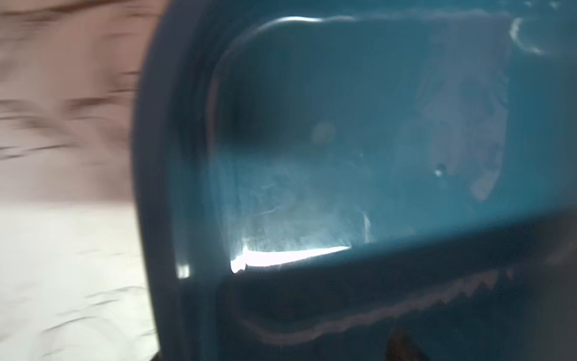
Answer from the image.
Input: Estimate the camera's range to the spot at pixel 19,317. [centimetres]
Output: I'd say 12.7cm.
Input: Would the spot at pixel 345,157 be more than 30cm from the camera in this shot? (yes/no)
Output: no
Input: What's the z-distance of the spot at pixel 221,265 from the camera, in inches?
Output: Looks like 5.4in.
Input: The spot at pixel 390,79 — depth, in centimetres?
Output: About 13.1cm from the camera.
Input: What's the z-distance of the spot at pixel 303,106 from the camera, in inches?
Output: The depth is 5.0in.
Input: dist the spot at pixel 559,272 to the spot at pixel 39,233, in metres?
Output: Looks like 0.263m.
